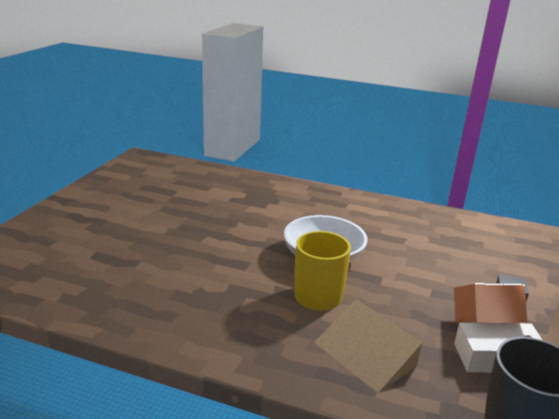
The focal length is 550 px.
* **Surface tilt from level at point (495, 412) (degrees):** 85°
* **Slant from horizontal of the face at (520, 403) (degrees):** 88°
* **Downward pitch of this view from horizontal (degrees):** 28°
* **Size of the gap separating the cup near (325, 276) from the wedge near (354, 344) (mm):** 32 millimeters
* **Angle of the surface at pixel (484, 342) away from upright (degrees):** 90°
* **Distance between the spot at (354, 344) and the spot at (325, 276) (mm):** 96 millimeters
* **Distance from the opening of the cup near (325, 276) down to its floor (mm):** 82 millimeters
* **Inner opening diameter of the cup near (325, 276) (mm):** 67 millimeters
